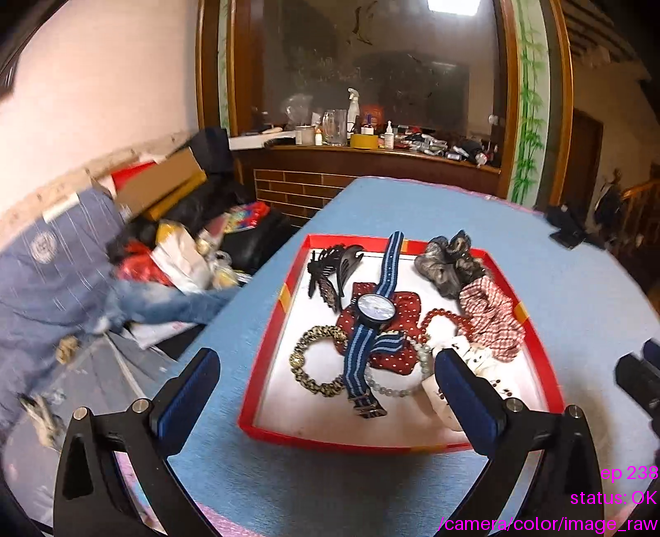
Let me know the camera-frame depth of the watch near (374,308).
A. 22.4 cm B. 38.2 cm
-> A
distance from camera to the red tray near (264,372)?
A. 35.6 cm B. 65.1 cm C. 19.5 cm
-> C
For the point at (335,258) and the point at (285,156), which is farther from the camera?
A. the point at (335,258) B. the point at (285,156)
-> B
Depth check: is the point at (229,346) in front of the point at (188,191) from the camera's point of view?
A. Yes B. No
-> A
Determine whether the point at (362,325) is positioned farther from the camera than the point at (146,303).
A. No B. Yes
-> A
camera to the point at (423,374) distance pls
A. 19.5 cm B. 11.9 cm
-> A
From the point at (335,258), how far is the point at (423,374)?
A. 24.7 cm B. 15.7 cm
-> B
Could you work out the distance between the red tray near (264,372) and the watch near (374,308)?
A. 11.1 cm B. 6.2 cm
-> A
